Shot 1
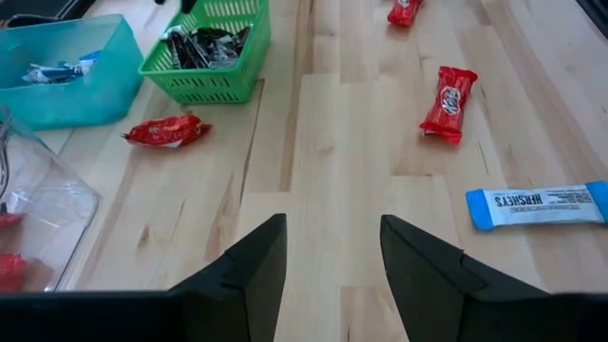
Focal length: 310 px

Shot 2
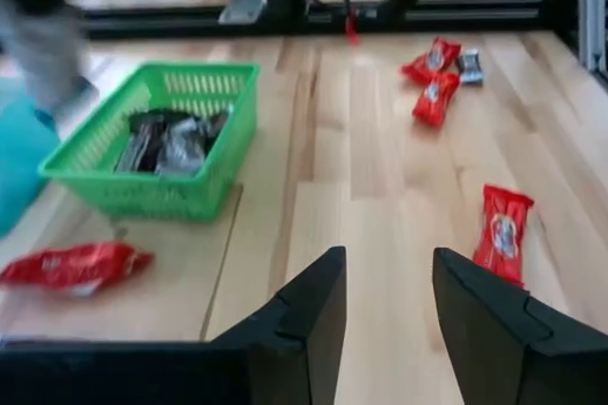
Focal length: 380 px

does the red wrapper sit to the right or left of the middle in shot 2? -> Left
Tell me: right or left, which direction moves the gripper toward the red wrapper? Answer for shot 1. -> Right
